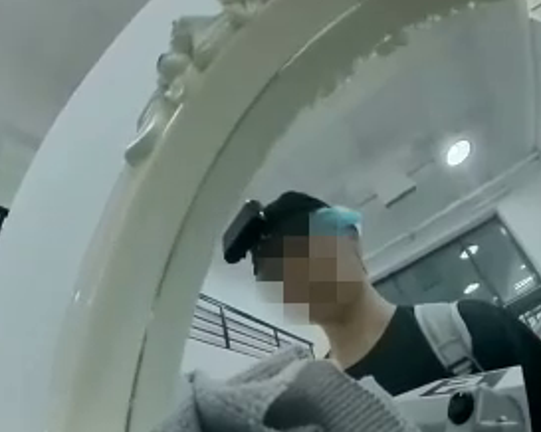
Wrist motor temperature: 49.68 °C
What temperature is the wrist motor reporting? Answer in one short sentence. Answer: The wrist motor is reporting 49.68 °C.
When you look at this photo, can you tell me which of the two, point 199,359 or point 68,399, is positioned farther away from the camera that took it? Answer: point 199,359
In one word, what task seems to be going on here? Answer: Cleaning
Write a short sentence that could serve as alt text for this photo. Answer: A grey cloth is held up to a mirror with an ornate cream frame.
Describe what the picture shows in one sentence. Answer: A mirror with a decorated cream frame reflects a person in a dark cap and black top with a device on their head, with a grey cloth in front of it.
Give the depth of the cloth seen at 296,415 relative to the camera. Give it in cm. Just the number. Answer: 8.7
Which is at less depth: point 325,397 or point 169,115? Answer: point 325,397
